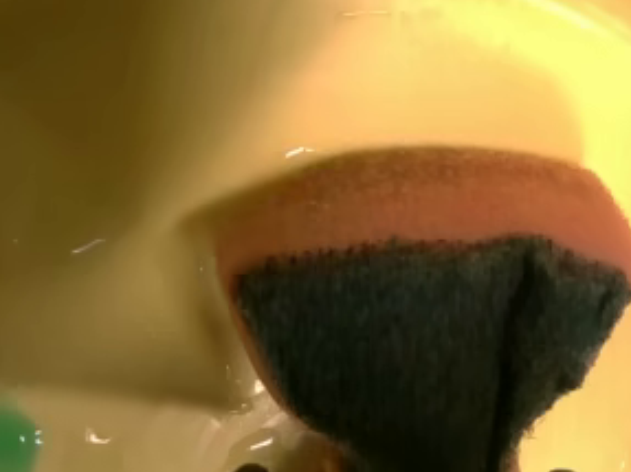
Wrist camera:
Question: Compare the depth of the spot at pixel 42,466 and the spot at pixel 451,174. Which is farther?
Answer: the spot at pixel 42,466

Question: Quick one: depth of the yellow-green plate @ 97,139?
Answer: 0.094 m

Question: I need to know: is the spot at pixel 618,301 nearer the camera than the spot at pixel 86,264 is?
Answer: yep

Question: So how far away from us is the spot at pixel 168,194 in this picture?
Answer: 0.097 m

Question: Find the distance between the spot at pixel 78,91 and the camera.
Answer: 0.091 m

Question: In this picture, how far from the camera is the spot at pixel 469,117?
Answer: 0.097 m

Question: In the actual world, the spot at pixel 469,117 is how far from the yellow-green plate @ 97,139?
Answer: 0.048 m

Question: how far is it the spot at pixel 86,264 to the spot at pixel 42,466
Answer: 0.033 m

